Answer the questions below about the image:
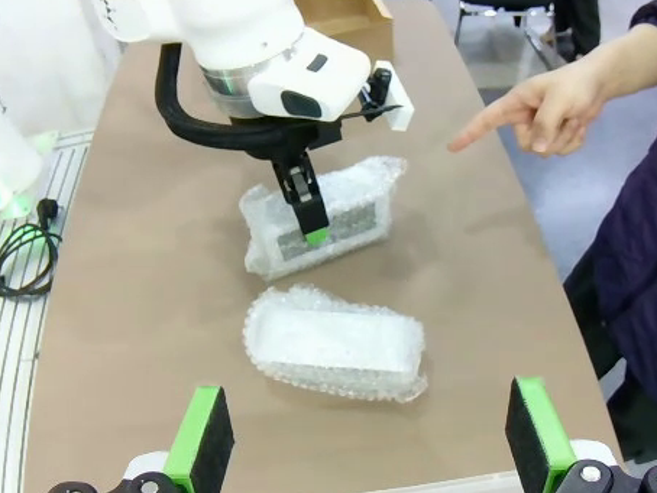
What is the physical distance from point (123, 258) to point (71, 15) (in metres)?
1.537

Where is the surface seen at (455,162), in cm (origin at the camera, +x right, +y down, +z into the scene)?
(16.1, -10.7, 65.4)

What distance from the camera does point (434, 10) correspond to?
0.897m

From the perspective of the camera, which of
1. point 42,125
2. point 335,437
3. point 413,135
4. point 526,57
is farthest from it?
point 526,57

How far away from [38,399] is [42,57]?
1.743 m

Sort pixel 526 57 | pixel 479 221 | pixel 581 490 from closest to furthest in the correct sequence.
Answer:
1. pixel 581 490
2. pixel 479 221
3. pixel 526 57

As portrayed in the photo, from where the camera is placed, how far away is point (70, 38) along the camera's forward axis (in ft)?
5.726

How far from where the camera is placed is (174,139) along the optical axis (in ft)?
2.426

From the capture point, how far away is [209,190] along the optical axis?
667 millimetres

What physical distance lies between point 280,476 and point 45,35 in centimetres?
191.0

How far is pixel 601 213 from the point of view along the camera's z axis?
171.3cm

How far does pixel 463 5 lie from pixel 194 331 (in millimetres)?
1863

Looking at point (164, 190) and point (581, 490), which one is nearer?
point (581, 490)

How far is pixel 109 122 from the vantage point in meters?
0.783

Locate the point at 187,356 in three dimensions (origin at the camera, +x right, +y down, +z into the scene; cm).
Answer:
(-14.7, 11.3, 52.6)

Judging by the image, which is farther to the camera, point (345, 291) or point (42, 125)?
point (42, 125)

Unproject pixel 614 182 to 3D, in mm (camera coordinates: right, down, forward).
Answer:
(1082, -244, 1791)

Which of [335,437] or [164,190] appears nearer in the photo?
[335,437]

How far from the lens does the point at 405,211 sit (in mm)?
614

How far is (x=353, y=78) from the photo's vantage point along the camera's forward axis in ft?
1.215

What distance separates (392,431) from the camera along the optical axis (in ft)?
1.508

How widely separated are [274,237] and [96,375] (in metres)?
0.247

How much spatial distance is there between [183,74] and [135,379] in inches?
21.28
